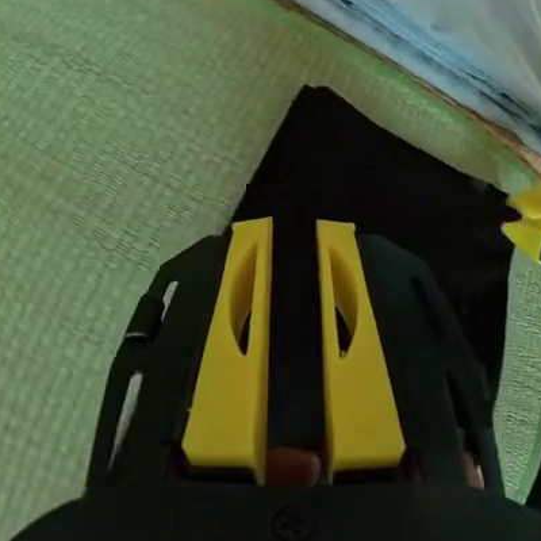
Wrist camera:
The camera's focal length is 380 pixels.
Input: quick check: the surface at (x=81, y=269) or the surface at (x=457, y=10) closer to cam? Answer in a sentence.
Output: Comparing how far the surface at (x=81, y=269) and the surface at (x=457, y=10) are from the camera, the nearer is the surface at (x=81, y=269).
Input: camera to the surface at (x=106, y=150) longer than camera to the surface at (x=326, y=11)?
Output: Nope
Input: How much distance separates the camera from the surface at (x=218, y=11)? Answer in a sentence.
Output: Looking through the camera, the surface at (x=218, y=11) is about 26.5cm away.
